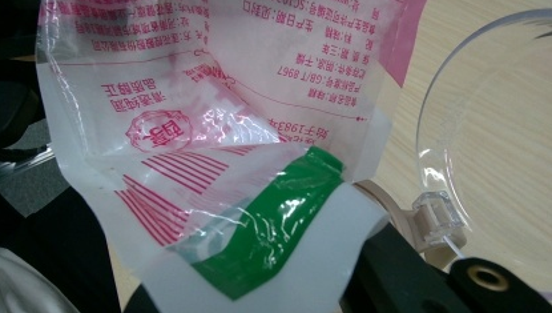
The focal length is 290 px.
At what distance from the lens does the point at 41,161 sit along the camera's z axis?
3.937 ft

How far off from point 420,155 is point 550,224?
0.099 meters

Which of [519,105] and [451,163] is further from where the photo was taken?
[519,105]

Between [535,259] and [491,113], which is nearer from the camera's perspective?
[535,259]

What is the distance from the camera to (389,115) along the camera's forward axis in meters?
0.285

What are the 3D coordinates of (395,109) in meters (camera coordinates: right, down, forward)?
(0.121, -0.047, 0.293)

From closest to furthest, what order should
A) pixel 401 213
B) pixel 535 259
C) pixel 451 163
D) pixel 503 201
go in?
pixel 401 213 < pixel 535 259 < pixel 503 201 < pixel 451 163

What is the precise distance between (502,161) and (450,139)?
0.043 m

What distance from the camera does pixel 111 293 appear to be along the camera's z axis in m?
0.333

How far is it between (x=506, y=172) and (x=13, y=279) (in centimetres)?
45.2

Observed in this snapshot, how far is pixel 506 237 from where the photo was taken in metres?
0.210

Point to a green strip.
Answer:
(273,216)

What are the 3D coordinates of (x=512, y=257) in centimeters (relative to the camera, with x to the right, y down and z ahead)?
(16.6, 7.1, 20.2)

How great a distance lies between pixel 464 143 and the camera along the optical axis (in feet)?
0.853

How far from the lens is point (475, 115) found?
0.907 ft

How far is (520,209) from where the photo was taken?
22.0 centimetres

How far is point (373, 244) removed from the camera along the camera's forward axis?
66 mm

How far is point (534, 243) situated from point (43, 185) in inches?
56.55
